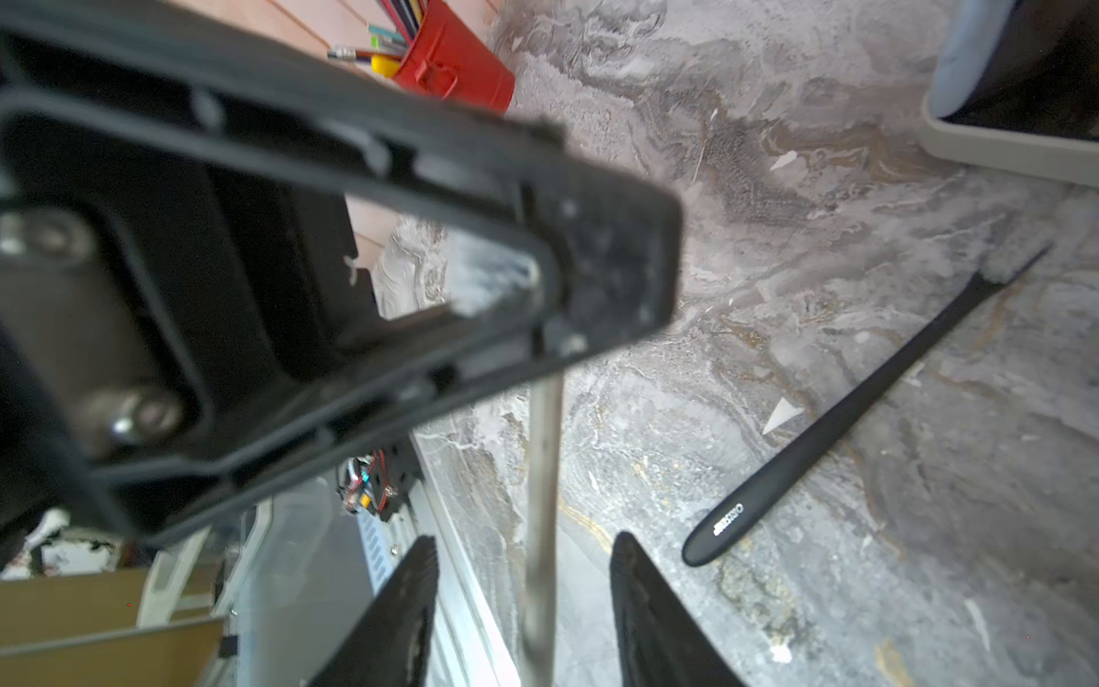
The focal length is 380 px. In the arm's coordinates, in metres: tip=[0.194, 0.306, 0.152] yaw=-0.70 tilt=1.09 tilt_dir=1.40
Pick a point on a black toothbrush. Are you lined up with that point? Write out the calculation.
Black toothbrush: pixel (757, 494)
Where the gripper would land, going straight down: (723, 539)
Offset right in the picture ~ 0.019 m
Offset up in the picture ~ 0.018 m
Picture right, in the arm's axes = (cos(yaw), sin(yaw)) = (cos(-0.70), sin(-0.70)) = (0.765, -0.644)
Picture up, in the arm's axes = (-sin(yaw), cos(yaw)) = (0.644, 0.765)
Move = offset right * picture right + offset up * picture up = 0.019 * (0.765, -0.644) + 0.018 * (0.644, 0.765) = (0.026, 0.002) m
Target = tip + move = (0.194, 0.306) + (0.026, 0.002) = (0.220, 0.308) m
Distance to move = sqrt(0.026**2 + 0.002**2) = 0.026 m
Lined up (within 0.02 m)? 0.026 >= 0.02, so no
